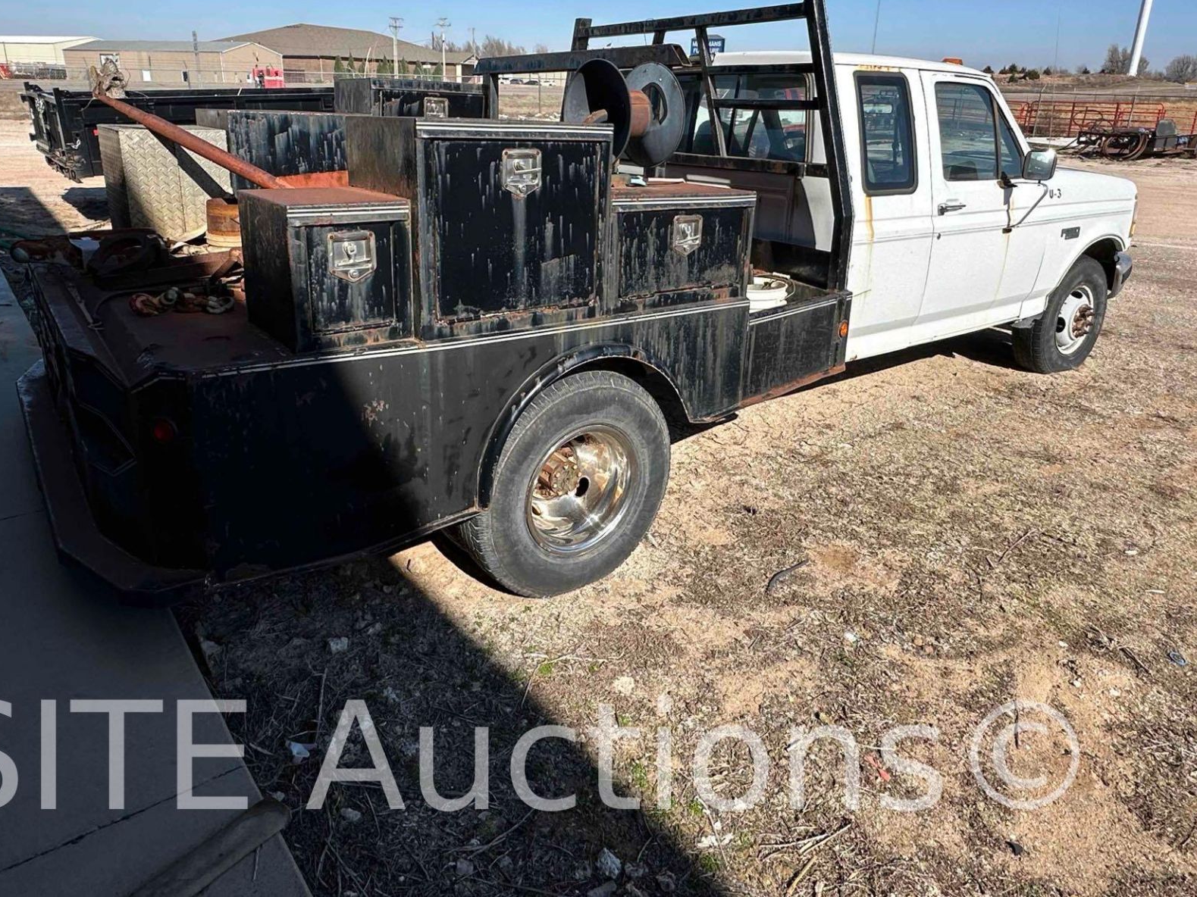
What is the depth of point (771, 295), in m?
3.982
